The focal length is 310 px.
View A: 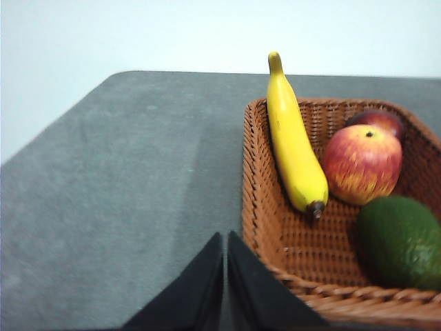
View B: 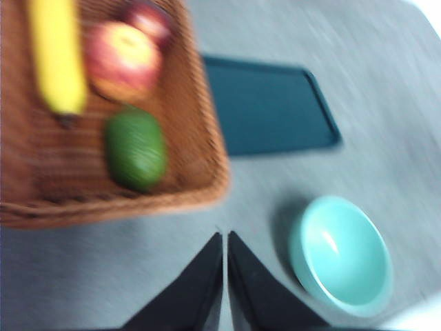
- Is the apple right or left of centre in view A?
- Right
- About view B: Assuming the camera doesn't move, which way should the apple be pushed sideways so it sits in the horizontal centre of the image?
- Right
